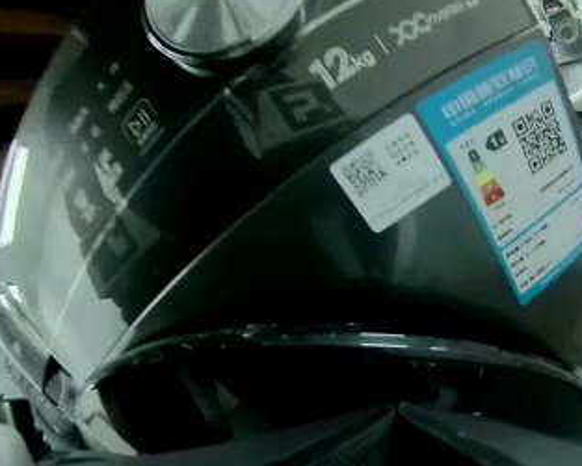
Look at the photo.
Prompt: What's the distance to the point at <432, 279> from the camera position? Round it. Don't use digits.
Response: Eleven centimetres

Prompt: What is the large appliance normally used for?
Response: washing clothes

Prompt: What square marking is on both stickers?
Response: a QR code

Prompt: Identify the one closer to the camera: the point at <171, 294> or the blue energy label @ <501, 173>.
Response: The blue energy label @ <501, 173>

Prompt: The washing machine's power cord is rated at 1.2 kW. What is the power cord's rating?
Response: 1.2 kW

Prompt: What is the depth separation between the point at <263, 45> and the point at <317, 182>, the farther of the two? Round it. Don't use digits.
Response: Two centimetres

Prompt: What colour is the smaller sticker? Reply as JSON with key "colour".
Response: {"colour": "white"}

